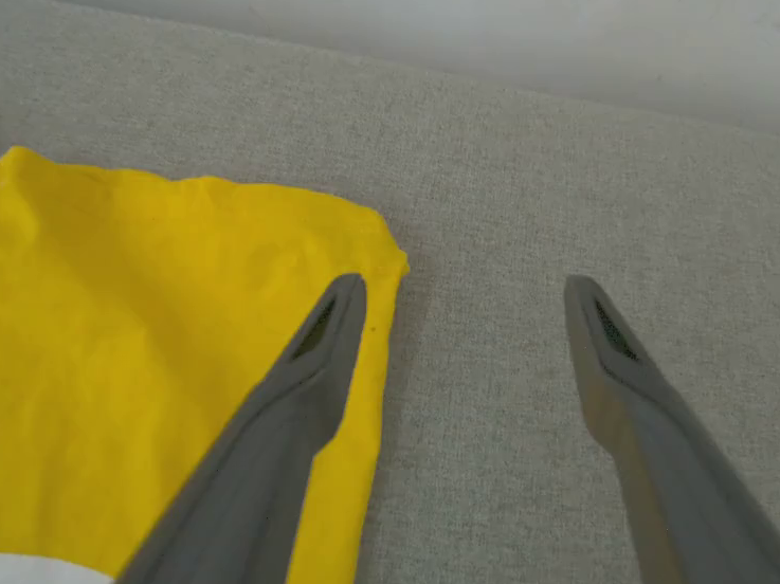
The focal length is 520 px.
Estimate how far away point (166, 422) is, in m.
0.171
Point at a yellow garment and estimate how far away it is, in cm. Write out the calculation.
Pixel: (52, 307)
Edges: (40, 555), (101, 169)
Span in the image = √((101 − 40)² + (555 − 169)²) = 391 px
Real span ≈ 13.9 cm
Distance from the camera = focal length × real span / span in the image = 520 × 13.9 / 391 = 18.5 cm
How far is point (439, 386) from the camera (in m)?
0.198
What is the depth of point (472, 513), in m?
0.182
